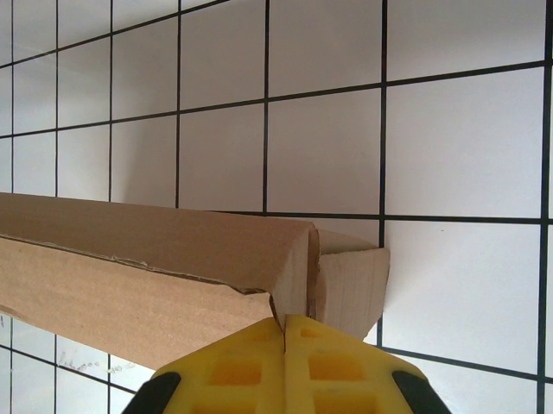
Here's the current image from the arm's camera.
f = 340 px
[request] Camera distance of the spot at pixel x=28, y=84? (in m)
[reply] 0.456 meters
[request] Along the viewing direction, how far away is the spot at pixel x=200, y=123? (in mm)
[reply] 331 millimeters
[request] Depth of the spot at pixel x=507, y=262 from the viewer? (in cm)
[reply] 22.2 centimeters
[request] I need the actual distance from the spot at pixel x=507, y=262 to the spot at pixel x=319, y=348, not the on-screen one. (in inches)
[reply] 8.1 inches
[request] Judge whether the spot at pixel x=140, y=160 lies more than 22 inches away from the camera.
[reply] no
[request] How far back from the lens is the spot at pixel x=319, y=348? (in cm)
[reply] 7.3 centimeters
